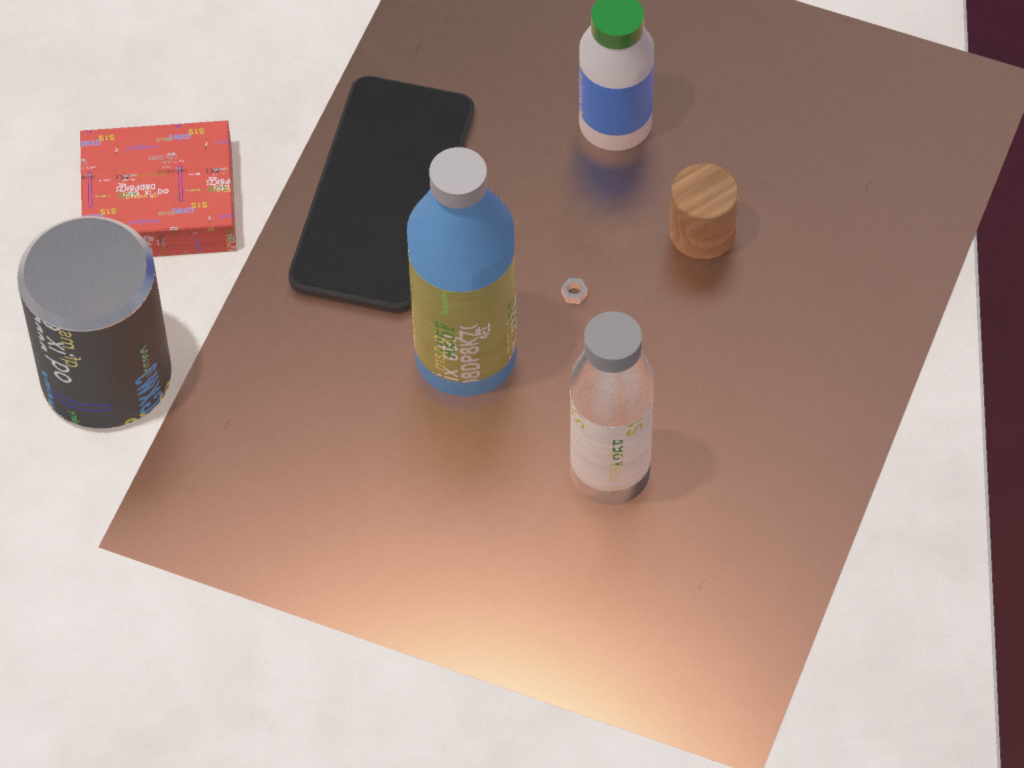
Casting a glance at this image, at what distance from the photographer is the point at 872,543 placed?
80.27 inches

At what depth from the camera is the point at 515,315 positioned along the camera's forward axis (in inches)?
81.32

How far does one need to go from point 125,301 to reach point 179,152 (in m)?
0.177

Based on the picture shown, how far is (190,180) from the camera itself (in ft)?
7.016

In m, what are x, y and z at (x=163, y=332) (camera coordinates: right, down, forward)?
(-0.192, -0.028, 2.056)

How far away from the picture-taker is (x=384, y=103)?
2.188 metres

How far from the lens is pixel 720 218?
2.105m

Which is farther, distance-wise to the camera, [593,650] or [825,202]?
[825,202]

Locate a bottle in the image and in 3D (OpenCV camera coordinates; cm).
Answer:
(462,278), at (-2.6, -5.6, 199.0)

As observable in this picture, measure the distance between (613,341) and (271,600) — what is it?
243 millimetres

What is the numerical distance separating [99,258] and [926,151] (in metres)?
0.496

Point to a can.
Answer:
(95, 321)

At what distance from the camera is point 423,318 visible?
2040mm

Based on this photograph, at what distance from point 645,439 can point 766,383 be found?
0.367ft

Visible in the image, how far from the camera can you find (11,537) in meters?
2.047

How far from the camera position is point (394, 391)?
6.868 ft

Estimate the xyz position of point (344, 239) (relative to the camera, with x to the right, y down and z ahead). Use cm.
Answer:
(-9.6, -8.3, 213.8)

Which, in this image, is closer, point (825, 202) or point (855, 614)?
point (855, 614)
